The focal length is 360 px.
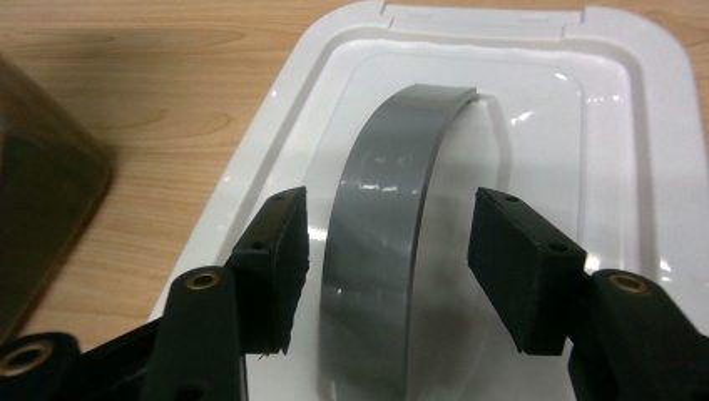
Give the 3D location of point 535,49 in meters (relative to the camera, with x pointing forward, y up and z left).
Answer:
(0.170, 0.071, -0.086)

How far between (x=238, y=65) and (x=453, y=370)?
0.183m

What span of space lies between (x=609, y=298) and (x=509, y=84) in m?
0.126

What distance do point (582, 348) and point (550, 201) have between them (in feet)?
0.261

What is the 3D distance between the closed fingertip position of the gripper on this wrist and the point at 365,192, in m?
0.026

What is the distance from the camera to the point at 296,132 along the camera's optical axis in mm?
171

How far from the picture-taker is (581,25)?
17.0cm

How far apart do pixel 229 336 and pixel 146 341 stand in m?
0.022

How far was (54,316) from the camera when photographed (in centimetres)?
14.9

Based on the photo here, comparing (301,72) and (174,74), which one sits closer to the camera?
(301,72)

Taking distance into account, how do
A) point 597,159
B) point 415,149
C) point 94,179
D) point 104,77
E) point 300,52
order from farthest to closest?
point 104,77
point 300,52
point 94,179
point 597,159
point 415,149

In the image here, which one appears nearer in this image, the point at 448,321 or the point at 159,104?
the point at 448,321

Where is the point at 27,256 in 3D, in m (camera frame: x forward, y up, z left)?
(0.147, -0.023, 0.133)

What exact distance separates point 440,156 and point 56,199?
164mm

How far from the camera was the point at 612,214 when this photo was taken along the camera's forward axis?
0.127 m

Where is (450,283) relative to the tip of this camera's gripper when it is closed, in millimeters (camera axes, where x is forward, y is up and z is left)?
(14, -22, -25)

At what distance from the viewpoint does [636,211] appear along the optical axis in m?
0.126

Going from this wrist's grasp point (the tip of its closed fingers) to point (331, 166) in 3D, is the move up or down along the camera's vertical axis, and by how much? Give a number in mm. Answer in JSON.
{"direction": "up", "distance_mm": 21}

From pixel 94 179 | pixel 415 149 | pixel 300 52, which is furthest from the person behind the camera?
pixel 300 52

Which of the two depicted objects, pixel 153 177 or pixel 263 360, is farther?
pixel 153 177

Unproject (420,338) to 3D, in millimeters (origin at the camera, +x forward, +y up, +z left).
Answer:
(120, -46, -22)

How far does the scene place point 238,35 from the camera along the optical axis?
0.215 m

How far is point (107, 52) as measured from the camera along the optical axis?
23.3 centimetres

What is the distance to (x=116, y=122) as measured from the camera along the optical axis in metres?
0.199

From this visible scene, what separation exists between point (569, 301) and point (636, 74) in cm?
13.6

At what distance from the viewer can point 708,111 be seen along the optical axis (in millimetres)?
140

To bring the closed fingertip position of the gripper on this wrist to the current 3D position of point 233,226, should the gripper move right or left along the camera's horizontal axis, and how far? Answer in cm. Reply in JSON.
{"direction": "left", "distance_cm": 6.0}
